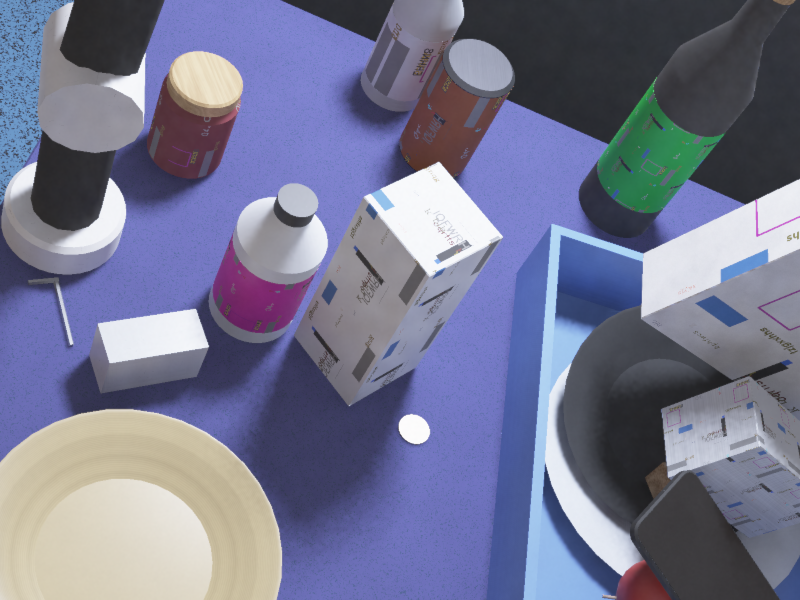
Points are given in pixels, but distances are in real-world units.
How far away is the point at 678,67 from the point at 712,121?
0.176 ft

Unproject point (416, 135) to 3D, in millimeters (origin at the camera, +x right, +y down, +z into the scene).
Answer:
(15, -146, 1161)

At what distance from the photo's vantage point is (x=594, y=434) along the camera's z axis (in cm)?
106.6

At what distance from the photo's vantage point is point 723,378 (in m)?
1.114

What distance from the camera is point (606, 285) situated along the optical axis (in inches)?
45.16

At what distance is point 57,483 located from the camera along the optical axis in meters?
0.907

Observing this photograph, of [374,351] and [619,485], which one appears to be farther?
[619,485]

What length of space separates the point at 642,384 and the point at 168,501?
410mm

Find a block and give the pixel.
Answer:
(148, 350)

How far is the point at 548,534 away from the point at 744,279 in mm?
250

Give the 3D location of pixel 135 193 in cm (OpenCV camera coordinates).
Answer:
(-21.6, -8.7, 107.3)

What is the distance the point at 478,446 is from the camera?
3.440 ft

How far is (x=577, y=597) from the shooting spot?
999 mm

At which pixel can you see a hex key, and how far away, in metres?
(60, 305), 0.989 metres

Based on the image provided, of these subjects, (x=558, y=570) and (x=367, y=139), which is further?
(x=367, y=139)

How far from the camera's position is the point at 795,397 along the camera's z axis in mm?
1070

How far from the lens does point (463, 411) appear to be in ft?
3.485

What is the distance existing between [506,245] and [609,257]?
0.103 meters

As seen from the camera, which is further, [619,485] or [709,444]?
[619,485]
